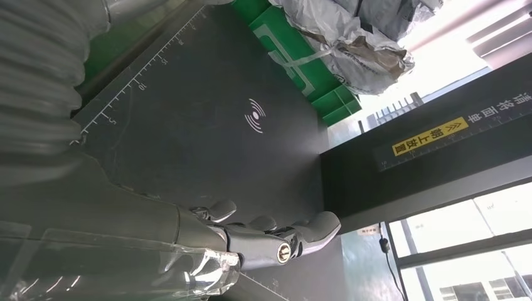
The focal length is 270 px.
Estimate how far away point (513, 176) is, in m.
0.282
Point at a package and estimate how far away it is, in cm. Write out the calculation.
Position in the image: (349, 43)
Edge pixels: (321, 58), (354, 17)
Apparent size = √((354 − 321)² + (58 − 17)²) = 53 px
Actual size ≈ 9.4 cm
Distance = focal length × actual size / apparent size = 270 × 9.4 / 53 = 47.9 cm
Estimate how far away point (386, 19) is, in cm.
42.4
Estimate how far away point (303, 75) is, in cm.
54.8
